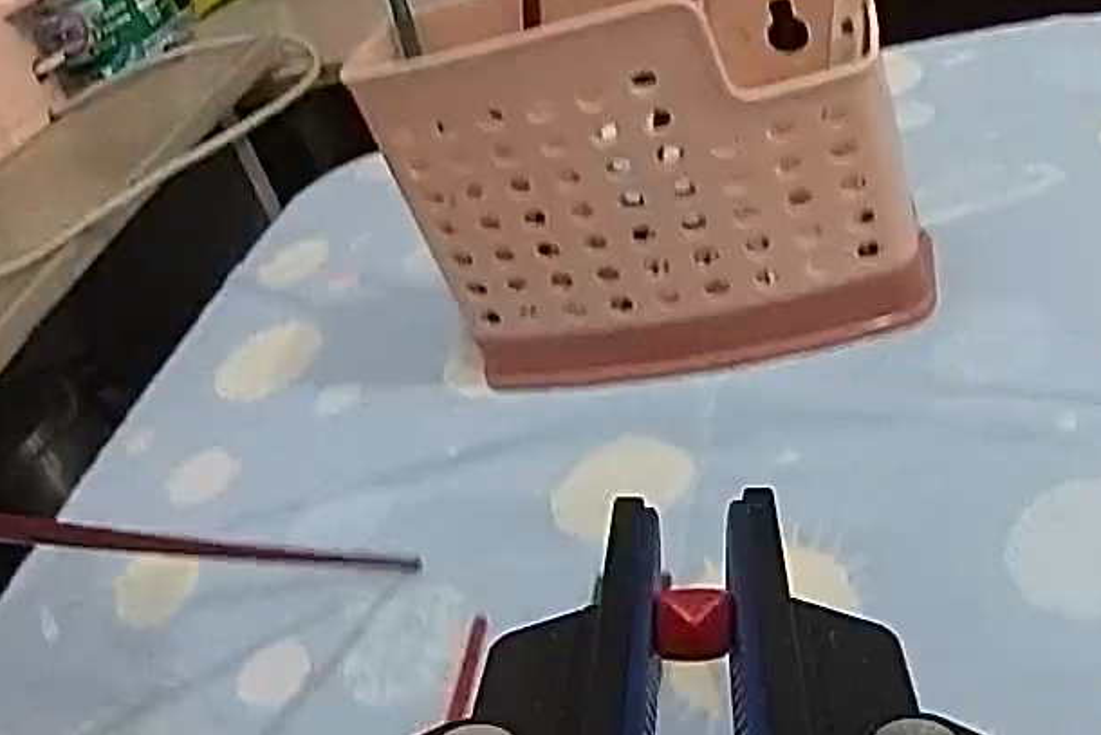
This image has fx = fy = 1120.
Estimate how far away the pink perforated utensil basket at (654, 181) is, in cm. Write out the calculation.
True span ≈ 18.1 cm
Opposite edges: (417, 222), (892, 106)
Apparent span = √((892 − 417)² + (222 − 106)²) = 489 px
Distance from the camera = focal length × true span / apparent span = 1120 × 18.1 / 489 = 41.5 cm
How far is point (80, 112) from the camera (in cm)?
77.4
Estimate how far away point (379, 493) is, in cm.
41.9
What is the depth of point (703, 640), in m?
0.113
